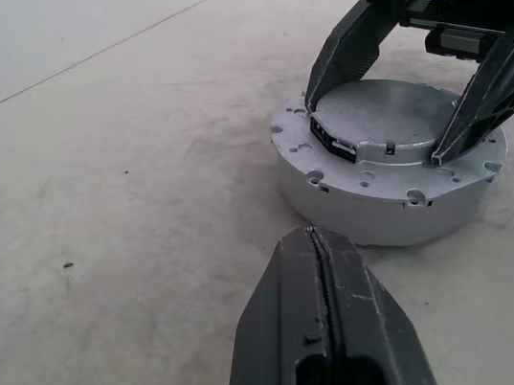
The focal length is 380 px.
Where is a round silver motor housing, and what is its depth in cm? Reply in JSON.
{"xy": [372, 189], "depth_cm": 12.6}
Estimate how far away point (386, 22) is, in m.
0.18
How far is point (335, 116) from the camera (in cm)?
15.1
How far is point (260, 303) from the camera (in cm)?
6.8
